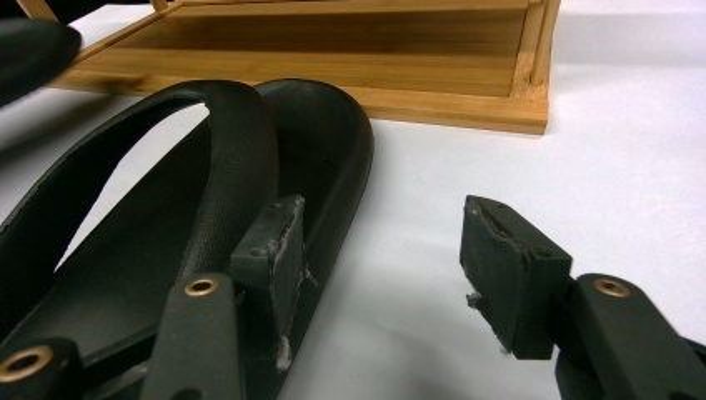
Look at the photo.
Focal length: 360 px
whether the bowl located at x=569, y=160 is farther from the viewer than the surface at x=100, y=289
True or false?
No bowl in view, so I can't say.

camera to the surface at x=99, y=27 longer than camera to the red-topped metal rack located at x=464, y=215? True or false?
I can't spot any red-topped metal rack.

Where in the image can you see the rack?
x=350, y=57

